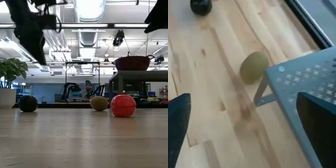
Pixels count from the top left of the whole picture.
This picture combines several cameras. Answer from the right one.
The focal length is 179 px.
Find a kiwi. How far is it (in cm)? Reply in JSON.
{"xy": [254, 67], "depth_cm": 36.3}
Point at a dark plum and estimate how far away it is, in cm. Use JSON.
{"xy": [200, 3], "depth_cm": 45.5}
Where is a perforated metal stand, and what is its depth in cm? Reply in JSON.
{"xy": [319, 93], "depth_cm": 23.7}
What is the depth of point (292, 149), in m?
0.33
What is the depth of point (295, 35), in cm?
46.2
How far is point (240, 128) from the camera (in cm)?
34.5
